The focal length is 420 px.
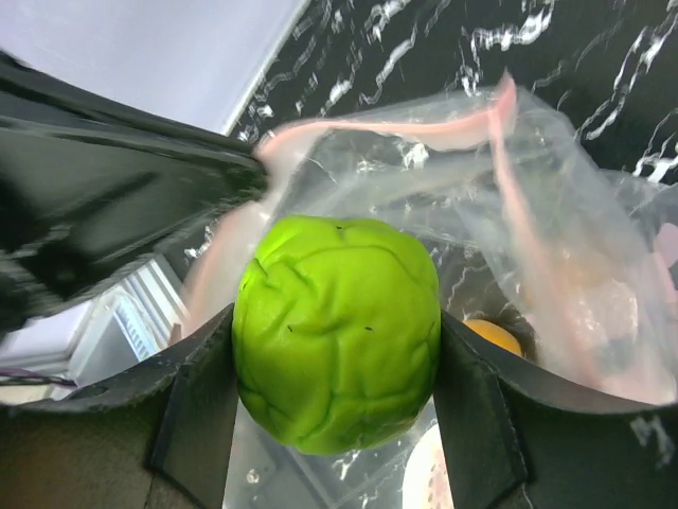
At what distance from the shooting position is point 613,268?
0.30 metres

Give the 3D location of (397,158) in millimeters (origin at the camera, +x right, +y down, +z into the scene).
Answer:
(53, -98, 407)

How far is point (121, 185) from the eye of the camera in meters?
0.13

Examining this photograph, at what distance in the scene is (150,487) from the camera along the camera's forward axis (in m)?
0.07

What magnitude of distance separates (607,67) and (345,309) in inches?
13.42

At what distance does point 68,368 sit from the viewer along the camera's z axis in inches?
27.02

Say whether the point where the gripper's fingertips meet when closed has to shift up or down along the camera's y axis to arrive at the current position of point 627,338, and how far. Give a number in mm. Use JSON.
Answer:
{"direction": "down", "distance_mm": 37}

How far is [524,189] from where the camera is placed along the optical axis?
1.136ft

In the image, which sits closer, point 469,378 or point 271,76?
point 469,378

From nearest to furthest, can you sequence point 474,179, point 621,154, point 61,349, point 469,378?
point 469,378 < point 621,154 < point 474,179 < point 61,349

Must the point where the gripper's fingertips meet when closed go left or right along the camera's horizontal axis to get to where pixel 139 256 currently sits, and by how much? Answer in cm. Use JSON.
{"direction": "left", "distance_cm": 6.9}

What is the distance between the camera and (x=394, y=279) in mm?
108

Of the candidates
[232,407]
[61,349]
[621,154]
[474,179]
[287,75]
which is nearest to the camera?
[232,407]

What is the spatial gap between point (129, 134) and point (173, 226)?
0.109 feet

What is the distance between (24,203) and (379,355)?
0.12m

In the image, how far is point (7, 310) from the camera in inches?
5.08

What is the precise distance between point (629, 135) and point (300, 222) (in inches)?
12.19

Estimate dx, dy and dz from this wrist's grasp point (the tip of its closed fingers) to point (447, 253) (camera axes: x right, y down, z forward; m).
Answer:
(0.097, -0.024, 0.229)

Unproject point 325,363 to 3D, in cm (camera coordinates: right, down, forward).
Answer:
(-0.4, 2.6, 10.2)

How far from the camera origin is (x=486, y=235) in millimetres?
360

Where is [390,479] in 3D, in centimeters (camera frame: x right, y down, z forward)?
(4.6, 21.4, 40.1)

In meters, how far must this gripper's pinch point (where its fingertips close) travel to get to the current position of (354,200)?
0.29

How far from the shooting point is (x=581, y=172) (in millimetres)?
325

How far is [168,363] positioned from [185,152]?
69 millimetres

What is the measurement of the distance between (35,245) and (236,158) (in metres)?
0.07

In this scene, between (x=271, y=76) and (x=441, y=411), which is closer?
(x=441, y=411)

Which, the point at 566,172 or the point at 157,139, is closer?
the point at 157,139
